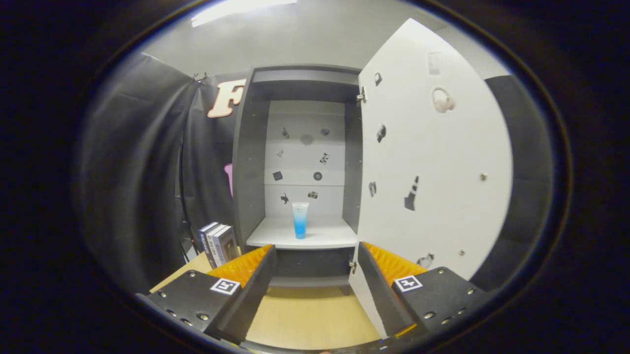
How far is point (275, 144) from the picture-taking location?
2.237ft

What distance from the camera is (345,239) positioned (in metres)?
0.47

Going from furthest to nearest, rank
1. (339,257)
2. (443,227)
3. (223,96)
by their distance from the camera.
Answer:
(223,96), (339,257), (443,227)

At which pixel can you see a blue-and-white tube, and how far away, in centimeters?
(300,220), 47.4 centimeters

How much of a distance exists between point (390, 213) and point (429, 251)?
0.429 feet

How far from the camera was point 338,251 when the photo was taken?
27.11 inches

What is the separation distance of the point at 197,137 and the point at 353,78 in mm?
942

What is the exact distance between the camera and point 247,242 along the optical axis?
424mm

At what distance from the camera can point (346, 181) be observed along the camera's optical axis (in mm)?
682

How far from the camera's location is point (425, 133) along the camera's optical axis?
194mm

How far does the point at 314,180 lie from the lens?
70.6cm

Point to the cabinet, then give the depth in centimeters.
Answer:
(251, 162), 50.4 centimeters

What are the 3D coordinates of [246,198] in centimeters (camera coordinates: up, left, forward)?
(-5.6, 22.7, 47.0)

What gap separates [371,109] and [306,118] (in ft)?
1.31

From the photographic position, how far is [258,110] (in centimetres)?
51.5

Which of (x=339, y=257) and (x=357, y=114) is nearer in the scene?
(x=357, y=114)

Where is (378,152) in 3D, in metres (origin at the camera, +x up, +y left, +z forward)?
(0.082, -0.137, 0.347)

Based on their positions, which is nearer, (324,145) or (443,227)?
(443,227)

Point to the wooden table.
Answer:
(305,314)

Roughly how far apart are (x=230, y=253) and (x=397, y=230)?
2.532ft
